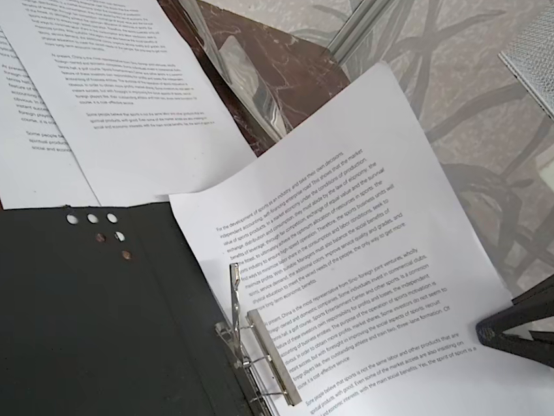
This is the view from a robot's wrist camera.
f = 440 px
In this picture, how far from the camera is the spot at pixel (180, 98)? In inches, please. 18.1
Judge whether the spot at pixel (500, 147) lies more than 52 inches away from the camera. No.
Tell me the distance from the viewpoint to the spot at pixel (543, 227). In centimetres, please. 69.1
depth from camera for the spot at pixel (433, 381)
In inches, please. 12.6
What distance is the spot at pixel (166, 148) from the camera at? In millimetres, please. 399
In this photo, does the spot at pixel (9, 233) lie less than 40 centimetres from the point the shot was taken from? Yes.
